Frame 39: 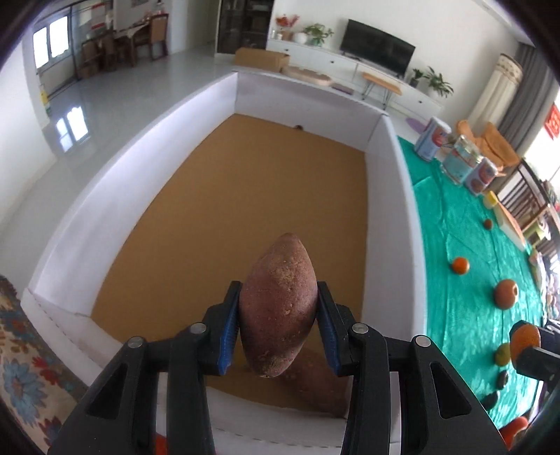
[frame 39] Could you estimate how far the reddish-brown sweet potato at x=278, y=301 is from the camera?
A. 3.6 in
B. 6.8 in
A
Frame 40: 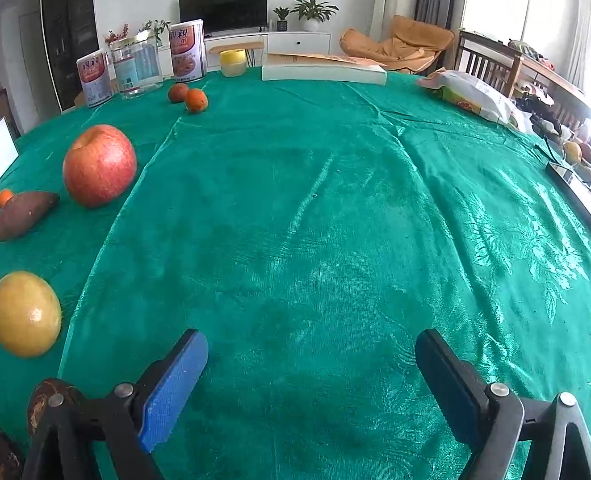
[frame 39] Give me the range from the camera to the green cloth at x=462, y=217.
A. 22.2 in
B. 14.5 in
B
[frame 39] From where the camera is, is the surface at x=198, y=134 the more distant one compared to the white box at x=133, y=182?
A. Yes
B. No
A
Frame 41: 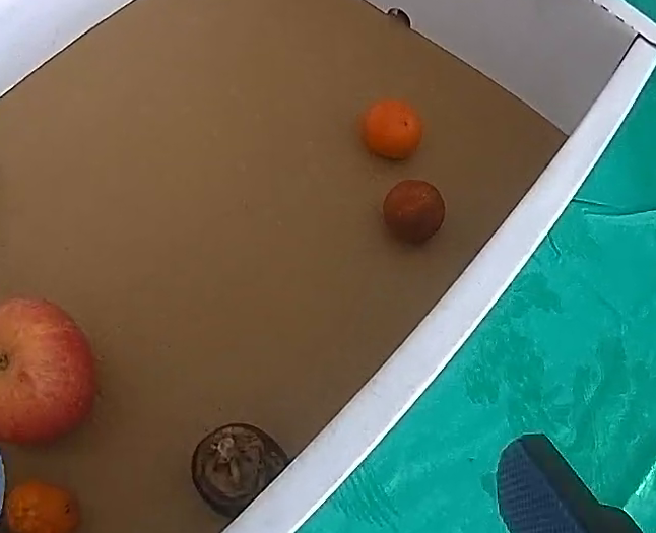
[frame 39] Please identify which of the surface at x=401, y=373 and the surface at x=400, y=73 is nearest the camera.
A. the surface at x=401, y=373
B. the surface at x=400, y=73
A
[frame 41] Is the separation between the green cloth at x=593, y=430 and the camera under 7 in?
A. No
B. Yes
A
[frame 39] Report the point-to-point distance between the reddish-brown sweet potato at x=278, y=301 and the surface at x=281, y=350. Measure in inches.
1.1 in.
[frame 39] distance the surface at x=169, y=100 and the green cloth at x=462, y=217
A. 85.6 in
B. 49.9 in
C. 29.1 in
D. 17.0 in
A
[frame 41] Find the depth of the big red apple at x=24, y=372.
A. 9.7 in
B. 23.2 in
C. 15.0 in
A
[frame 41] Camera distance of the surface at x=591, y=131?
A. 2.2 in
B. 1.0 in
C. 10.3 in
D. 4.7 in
C
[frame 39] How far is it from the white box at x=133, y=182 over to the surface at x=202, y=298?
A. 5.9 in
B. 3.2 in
A
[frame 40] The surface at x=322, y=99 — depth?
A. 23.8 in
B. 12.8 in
B
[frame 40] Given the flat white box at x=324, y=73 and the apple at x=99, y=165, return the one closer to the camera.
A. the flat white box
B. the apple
B
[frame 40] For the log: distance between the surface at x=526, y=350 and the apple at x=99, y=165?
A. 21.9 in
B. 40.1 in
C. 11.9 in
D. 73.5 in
C
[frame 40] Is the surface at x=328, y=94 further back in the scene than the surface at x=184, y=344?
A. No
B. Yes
B
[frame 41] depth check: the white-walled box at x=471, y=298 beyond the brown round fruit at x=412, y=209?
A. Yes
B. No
B
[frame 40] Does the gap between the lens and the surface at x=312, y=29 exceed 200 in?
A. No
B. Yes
A
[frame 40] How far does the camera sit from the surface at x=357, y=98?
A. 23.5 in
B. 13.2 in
B
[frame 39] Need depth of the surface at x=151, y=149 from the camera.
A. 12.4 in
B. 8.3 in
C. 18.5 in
B
